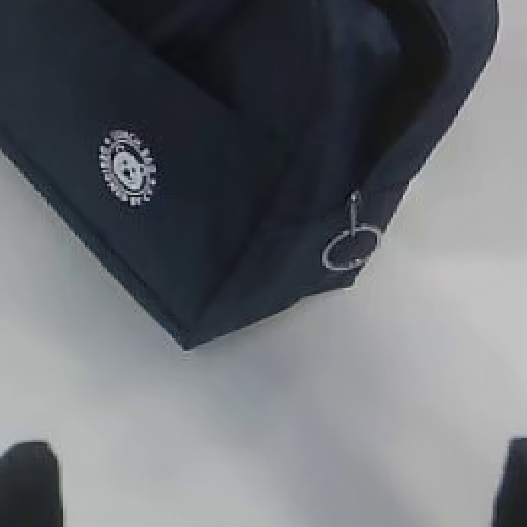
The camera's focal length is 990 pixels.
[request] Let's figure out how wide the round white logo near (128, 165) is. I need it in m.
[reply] 0.032 m
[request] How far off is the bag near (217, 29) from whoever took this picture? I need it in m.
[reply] 0.379 m
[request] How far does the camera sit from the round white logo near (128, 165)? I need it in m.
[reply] 0.430 m
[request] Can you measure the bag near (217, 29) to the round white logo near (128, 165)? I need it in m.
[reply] 0.081 m
